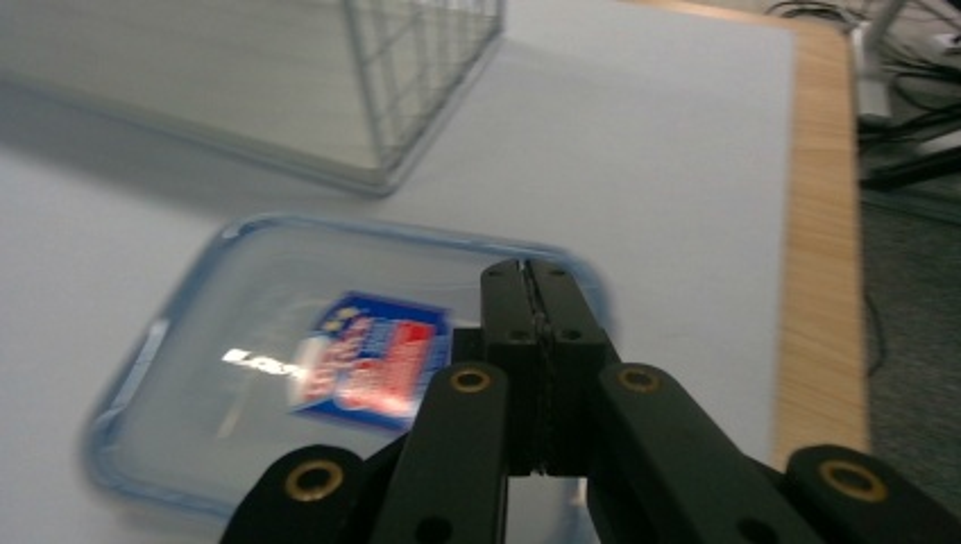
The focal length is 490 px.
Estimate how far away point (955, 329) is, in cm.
89.5
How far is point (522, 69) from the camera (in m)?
0.287
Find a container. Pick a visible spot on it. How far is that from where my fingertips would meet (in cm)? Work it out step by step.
Where the fingertips would meet: pixel (518, 309), depth ≈ 11.2 cm
Container: pixel (309, 85), depth ≈ 26.5 cm
Ahead = object depth − fingertip depth = 26.5 − 11.2 = 15.3 cm
Right of the fingertips ≈ -10.1 cm
Down from the fingertips ≈ -11.0 cm
Total distance = √(ahead² + right² + down²) = √(15.3² + (-10.1)² + (-11.0)²) = 21.4 cm
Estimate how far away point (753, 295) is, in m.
0.200
